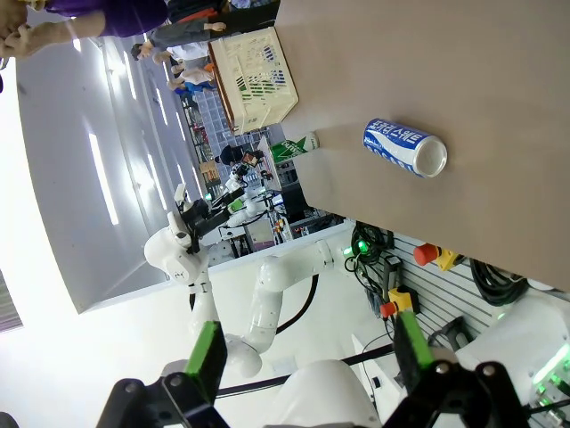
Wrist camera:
The distance between the lens and the spot at x=52, y=383 is 1.67 meters.
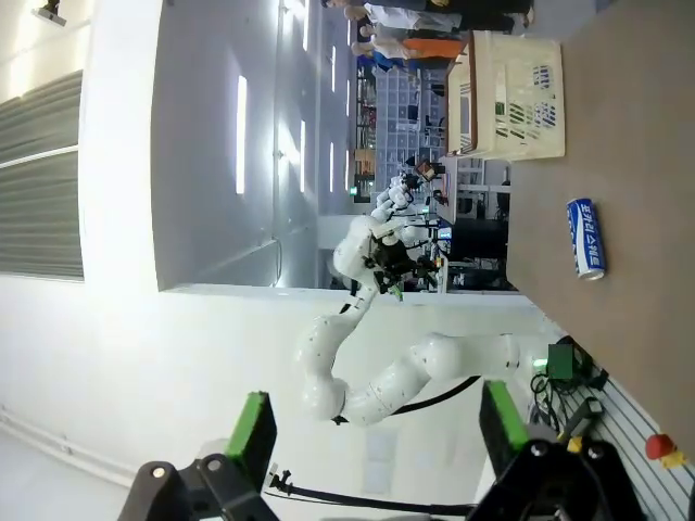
The distance between the lens and the spot at x=22, y=166 is 1.97 meters.
